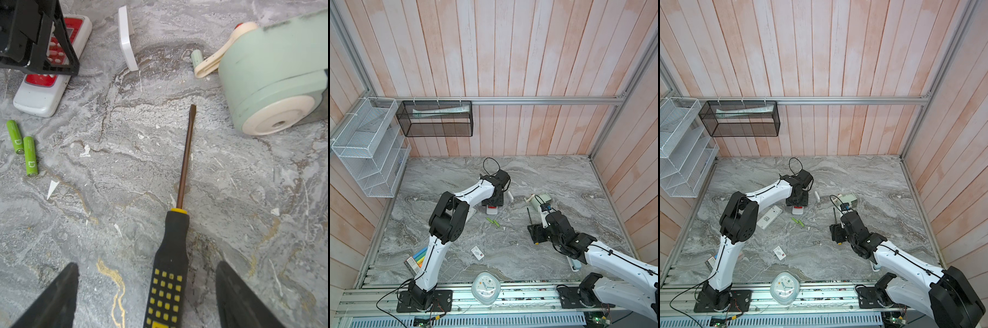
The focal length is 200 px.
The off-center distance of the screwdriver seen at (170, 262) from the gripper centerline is 1.9 cm right.
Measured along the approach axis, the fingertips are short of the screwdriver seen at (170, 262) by 3.3 cm.
